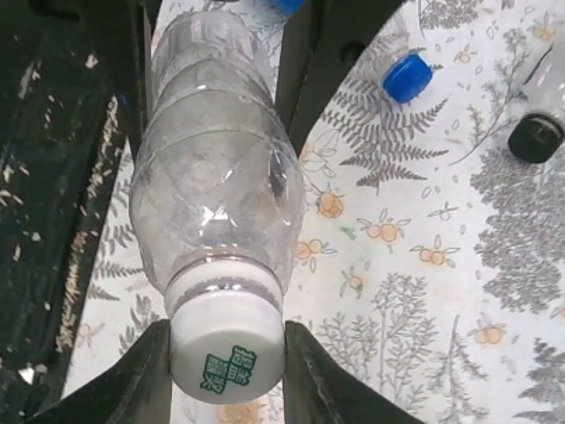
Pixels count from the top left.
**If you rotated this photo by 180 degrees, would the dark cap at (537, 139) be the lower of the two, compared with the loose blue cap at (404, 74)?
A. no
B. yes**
A

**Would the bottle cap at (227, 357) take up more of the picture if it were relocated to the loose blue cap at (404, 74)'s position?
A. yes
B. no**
B

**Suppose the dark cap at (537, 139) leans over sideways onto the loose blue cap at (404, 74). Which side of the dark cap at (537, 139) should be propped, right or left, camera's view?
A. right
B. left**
B

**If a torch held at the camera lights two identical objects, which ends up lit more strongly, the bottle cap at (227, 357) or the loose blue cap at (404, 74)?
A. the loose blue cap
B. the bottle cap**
B

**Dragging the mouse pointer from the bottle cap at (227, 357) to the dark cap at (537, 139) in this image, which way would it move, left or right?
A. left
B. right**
B

